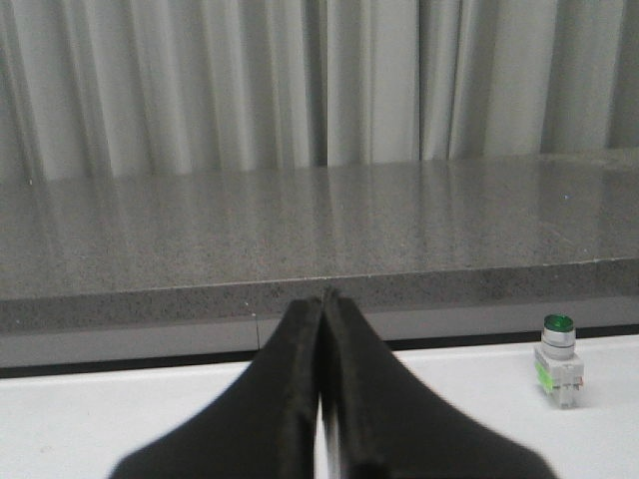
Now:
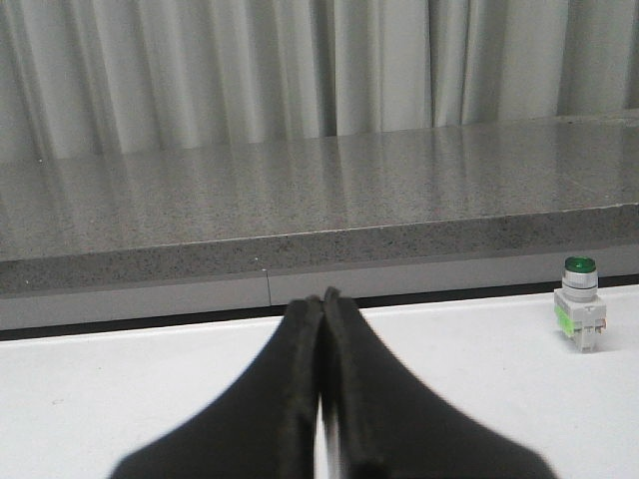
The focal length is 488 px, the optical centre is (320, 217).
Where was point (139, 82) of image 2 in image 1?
[133, 108]
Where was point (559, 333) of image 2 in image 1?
[539, 388]
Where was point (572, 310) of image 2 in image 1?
[551, 368]
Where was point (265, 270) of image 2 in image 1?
[254, 315]
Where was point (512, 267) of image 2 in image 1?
[495, 317]
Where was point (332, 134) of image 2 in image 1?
[323, 164]
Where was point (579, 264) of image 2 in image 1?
[558, 324]
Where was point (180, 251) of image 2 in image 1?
[171, 295]
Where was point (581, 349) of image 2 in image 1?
[560, 405]
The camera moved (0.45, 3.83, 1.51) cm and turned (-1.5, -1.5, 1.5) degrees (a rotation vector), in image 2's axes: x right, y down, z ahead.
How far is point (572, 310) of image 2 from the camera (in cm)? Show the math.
In image 1: (551, 368)
Lens distortion: small
With the camera's turn undone = (551, 368) rotated by (1.5, 1.5, -1.5) degrees = (569, 350)
Parallax in y = 350 − 310 = 40 px
Pixels from centre = 350 − 217 = 133 px
Depth = (focal length × move down − pixels from centre × move ahead) ÷ parallax = (488 × 3.83 − 133 × 1.51) ÷ 40 = (1869.04 − 200.83) ÷ 40 = 1668.21 ÷ 40 = 41.7 cm
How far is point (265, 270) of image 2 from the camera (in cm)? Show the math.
In image 1: (254, 315)
Lens distortion: small
With the camera's turn undone = (254, 315) rotated by (1.5, 1.5, -1.5) degrees = (270, 303)
Parallax in y = 303 − 270 = 33 px
Pixels from centre = 303 − 217 = 86 px
Depth = (focal length × move down − pixels from centre × move ahead) ÷ parallax = (488 × 3.83 − 86 × 1.51) ÷ 33 = (1869.04 − 129.86) ÷ 33 = 1739.18 ÷ 33 = 52.7 cm
